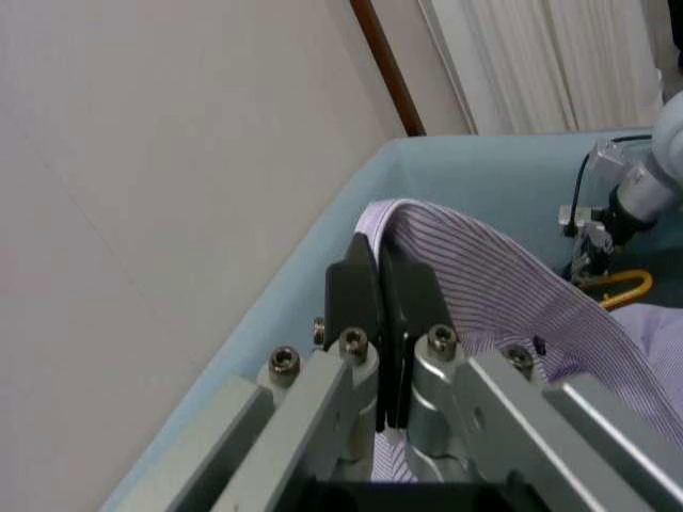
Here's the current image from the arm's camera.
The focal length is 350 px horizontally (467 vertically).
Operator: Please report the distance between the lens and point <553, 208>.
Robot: That's 67.5 cm.
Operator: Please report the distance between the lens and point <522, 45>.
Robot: That's 107.3 cm.
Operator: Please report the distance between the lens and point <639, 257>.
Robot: That's 59.7 cm.
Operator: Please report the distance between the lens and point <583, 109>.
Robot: That's 110.0 cm.
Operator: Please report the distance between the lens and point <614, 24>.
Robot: That's 95.2 cm.
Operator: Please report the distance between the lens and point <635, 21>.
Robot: That's 93.3 cm.
